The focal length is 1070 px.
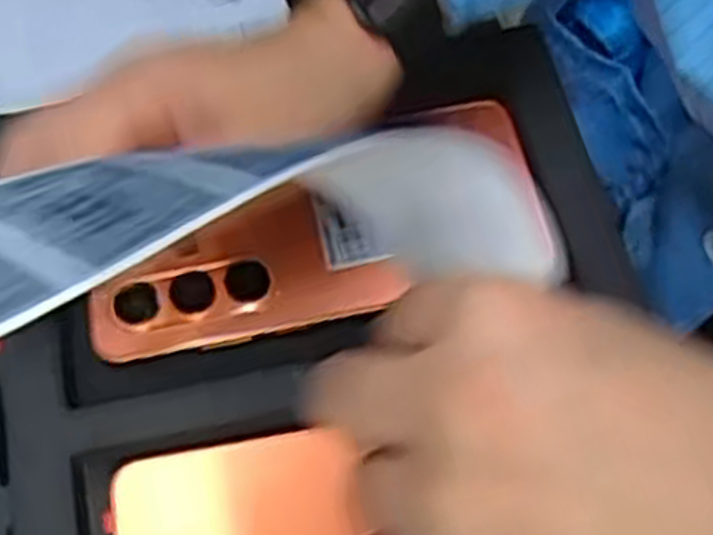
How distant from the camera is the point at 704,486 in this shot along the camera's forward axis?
0.213m

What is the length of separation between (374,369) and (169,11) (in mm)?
437

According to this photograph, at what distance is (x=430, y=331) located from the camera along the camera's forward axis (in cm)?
24.0

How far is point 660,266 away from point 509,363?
0.698ft

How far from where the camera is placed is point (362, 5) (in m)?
0.332

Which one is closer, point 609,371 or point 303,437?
point 609,371

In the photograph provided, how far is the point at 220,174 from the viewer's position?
0.195 meters

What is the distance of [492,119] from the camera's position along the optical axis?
16.73 inches

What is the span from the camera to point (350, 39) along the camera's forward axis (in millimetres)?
337

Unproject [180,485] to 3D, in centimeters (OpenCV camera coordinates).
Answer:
(-5.8, 7.0, 36.3)

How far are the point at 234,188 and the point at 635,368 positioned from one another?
0.090 m

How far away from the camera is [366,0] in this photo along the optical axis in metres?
0.332

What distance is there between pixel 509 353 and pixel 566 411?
0.62 inches

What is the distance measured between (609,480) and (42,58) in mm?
499

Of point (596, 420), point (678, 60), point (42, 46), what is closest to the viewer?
point (596, 420)

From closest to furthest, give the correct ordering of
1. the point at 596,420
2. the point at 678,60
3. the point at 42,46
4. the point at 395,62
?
the point at 596,420 → the point at 678,60 → the point at 395,62 → the point at 42,46

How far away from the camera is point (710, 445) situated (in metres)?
0.215

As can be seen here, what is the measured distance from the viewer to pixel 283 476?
0.368 metres

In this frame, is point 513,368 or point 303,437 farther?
point 303,437

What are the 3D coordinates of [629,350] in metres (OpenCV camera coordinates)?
(0.055, 0.016, 0.223)

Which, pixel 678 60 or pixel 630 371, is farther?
pixel 678 60

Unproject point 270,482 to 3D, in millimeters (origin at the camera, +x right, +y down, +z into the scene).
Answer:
(-28, 70, 366)

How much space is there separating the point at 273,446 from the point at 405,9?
0.499ft
